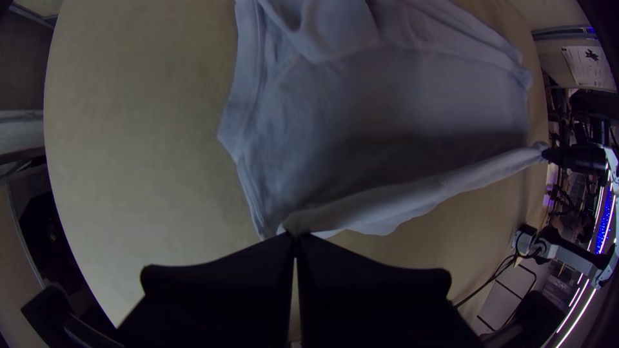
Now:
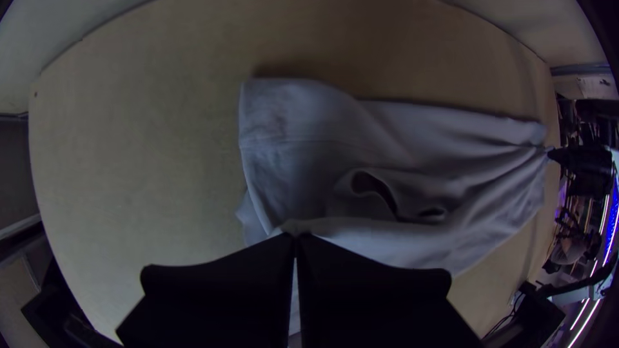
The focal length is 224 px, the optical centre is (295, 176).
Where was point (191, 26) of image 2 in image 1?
out of view
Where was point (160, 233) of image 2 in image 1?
[166, 24]
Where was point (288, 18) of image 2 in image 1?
out of view
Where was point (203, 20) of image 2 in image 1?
out of view
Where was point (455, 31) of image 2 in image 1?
out of view
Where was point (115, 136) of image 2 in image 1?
out of view
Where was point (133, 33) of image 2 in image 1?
out of view
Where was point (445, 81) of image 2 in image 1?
out of view
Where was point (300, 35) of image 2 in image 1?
out of view
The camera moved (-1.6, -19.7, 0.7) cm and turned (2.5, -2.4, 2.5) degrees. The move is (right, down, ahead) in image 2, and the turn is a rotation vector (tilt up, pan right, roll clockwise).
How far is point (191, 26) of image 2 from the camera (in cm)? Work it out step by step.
In image 1: out of view, so can't triangulate
Depth by eye ≈ 14.6 cm
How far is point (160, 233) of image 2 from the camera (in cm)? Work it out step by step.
In image 1: (166, 24)
Lens distortion: too large to triangulate
Depth by eye ≈ 16.7 cm
